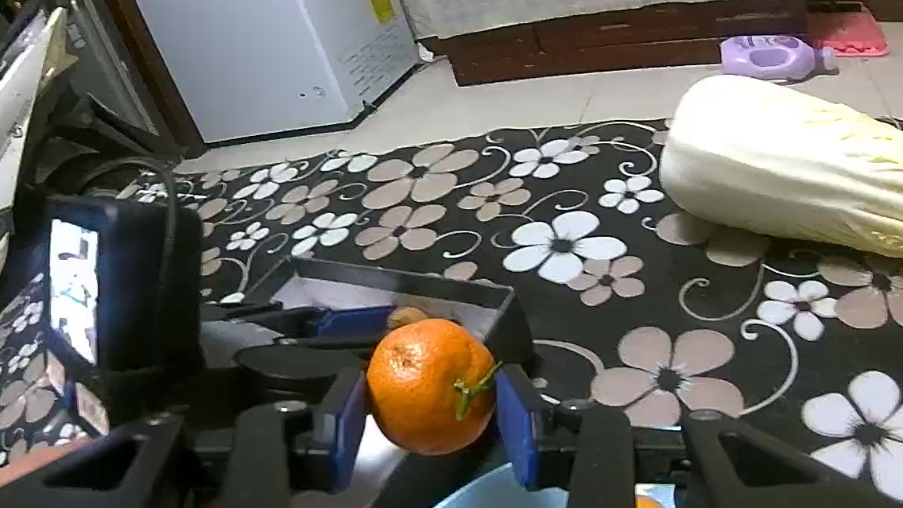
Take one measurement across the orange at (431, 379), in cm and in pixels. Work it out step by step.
True size ~ 3.3 cm
Opposite edges: (431, 319), (431, 454)
Size in the image = 454 - 319 = 135 px
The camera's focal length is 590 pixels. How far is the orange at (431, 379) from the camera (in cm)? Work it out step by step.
Distance from the camera = focal length * true size / size in the image = 590 * 3.3 / 135 = 14.4 cm
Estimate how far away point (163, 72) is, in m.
2.167
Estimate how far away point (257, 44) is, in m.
1.905
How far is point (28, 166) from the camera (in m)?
1.082
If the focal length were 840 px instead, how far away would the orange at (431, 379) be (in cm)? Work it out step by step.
Distance from the camera = focal length * true size / size in the image = 840 * 3.3 / 135 = 20.5 cm
